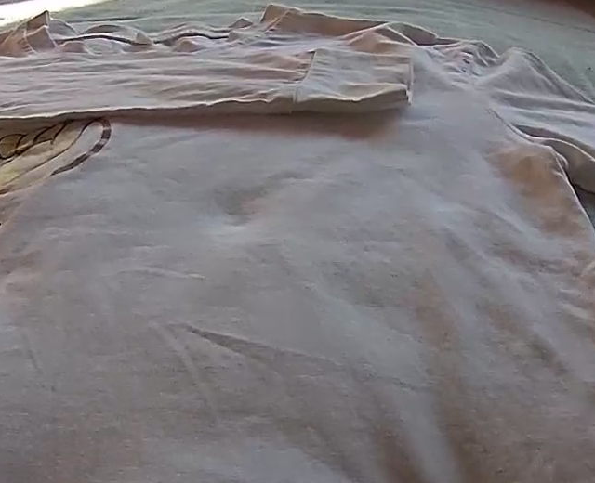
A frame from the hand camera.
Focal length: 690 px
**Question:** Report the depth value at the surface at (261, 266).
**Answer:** Approx. 214 millimetres.

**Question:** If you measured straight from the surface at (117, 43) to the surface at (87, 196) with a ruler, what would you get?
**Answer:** Approx. 231 millimetres.

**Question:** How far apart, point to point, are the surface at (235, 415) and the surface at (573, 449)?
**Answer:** Approx. 86 millimetres.

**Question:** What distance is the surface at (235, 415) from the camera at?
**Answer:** Approx. 165 millimetres.

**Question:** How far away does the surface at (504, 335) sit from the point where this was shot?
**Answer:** Approx. 193 millimetres.

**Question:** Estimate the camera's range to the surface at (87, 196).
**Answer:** Approx. 252 millimetres.

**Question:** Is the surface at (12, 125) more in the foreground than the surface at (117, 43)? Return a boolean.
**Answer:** True

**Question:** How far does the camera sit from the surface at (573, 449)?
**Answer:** Approx. 160 millimetres.

